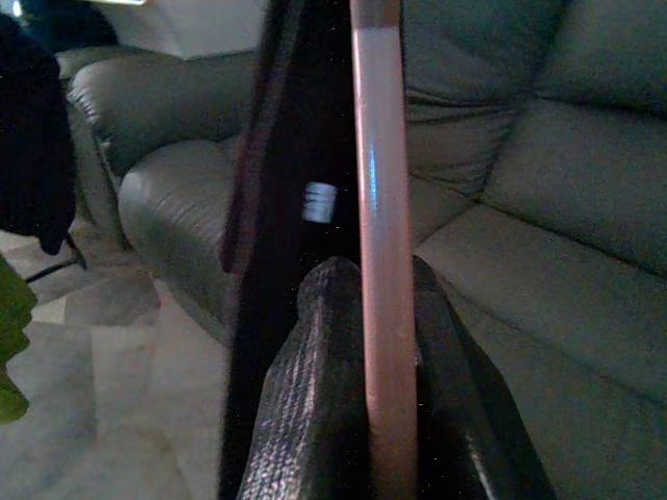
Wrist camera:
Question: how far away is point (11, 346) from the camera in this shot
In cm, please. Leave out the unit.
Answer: 74.4

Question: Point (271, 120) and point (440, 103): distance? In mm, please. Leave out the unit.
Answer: 832

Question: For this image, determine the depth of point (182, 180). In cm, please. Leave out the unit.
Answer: 76.5

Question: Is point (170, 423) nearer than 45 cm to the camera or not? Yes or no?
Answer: No.

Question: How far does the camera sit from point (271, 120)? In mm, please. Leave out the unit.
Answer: 94

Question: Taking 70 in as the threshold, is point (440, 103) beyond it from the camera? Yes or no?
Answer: No.

